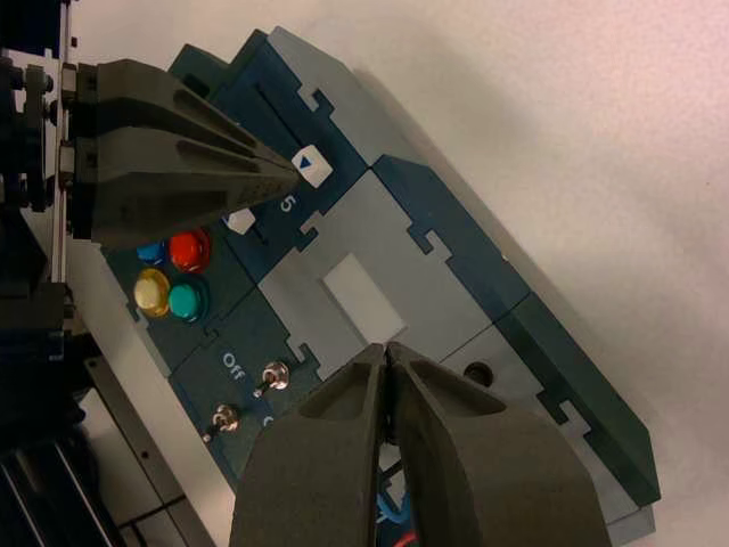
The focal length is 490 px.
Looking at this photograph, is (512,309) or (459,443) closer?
(459,443)

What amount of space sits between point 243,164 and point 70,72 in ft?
0.219

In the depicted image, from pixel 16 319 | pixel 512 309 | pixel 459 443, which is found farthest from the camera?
pixel 512 309

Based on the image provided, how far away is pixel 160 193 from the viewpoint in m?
0.171

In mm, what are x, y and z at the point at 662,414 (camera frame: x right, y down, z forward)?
(168, 79, 272)

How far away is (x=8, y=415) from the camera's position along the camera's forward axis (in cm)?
45.7

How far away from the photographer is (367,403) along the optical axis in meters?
0.095

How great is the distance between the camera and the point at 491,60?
0.976ft

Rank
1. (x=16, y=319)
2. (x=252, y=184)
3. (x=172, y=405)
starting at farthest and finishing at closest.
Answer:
(x=172, y=405) → (x=252, y=184) → (x=16, y=319)

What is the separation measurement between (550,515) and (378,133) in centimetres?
22.4

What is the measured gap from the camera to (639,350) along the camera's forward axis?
0.274m

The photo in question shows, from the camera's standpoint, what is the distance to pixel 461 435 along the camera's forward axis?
0.267 feet

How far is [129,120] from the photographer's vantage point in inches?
6.98

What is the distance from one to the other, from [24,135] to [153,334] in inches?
7.95

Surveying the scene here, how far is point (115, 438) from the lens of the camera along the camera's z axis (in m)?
0.615

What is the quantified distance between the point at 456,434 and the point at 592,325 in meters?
0.236

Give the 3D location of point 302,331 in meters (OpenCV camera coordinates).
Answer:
(-0.035, 0.033, 0.276)

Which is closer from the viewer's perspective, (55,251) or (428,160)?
(55,251)

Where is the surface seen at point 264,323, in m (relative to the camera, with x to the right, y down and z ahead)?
(-0.059, 0.029, 0.288)

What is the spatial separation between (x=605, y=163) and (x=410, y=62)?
5.51 inches

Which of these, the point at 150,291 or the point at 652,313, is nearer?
the point at 652,313

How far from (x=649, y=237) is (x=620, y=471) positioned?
13.0cm

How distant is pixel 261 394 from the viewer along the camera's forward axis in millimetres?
293
